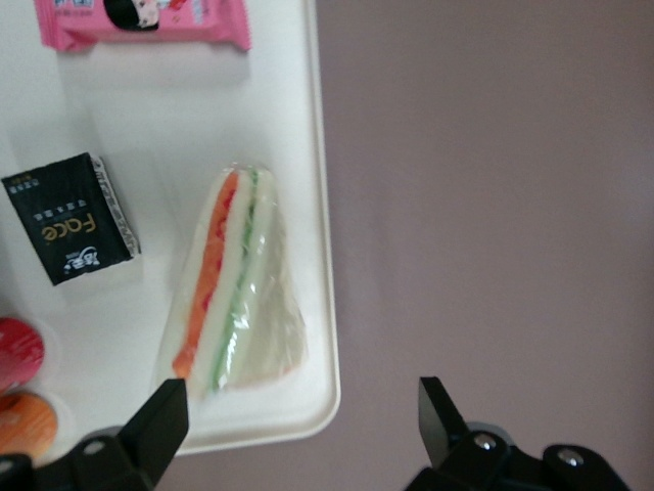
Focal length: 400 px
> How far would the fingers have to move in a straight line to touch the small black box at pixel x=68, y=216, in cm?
approximately 19.1 cm
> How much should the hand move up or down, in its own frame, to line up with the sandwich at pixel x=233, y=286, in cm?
2.2 cm up
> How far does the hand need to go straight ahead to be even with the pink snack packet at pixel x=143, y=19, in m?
approximately 0.094 m
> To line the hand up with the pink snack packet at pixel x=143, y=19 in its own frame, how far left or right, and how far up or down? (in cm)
10.0 cm to the left, 17.4 cm up
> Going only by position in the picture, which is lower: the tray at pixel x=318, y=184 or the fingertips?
the fingertips
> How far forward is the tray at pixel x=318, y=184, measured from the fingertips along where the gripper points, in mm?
approximately 146 mm
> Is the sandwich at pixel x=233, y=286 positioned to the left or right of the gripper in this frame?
left
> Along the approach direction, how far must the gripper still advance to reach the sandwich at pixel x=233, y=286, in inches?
approximately 2.6 in
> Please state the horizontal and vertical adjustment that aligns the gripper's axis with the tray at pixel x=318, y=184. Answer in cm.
0.1 cm to the left, 8.0 cm up
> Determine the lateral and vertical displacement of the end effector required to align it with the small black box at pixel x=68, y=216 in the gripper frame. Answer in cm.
15.4 cm to the left, 6.0 cm up
